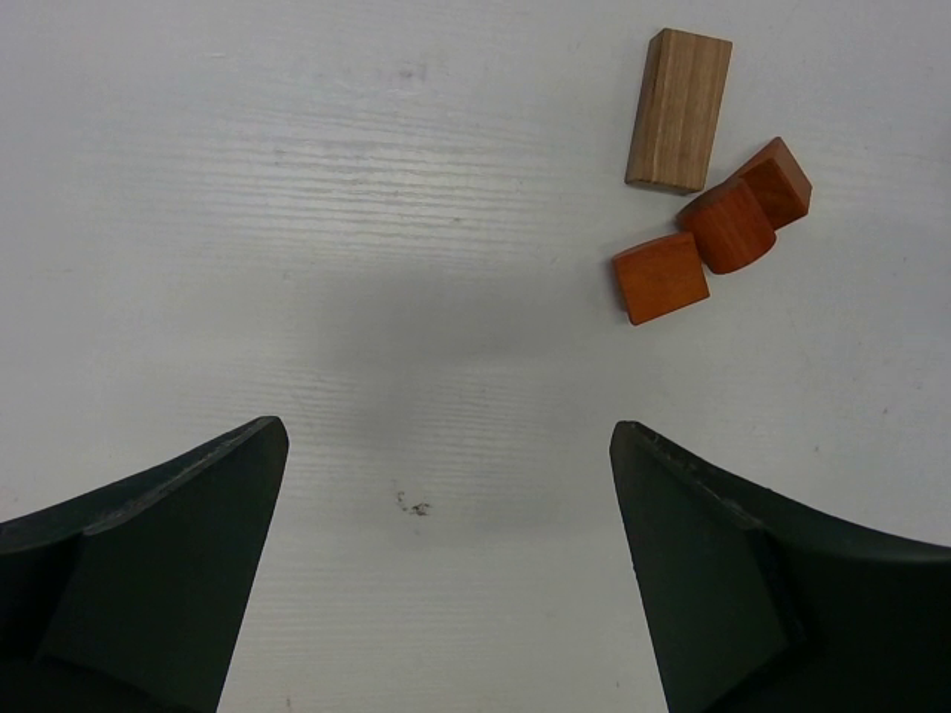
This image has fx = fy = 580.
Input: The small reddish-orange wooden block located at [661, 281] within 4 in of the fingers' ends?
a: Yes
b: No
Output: b
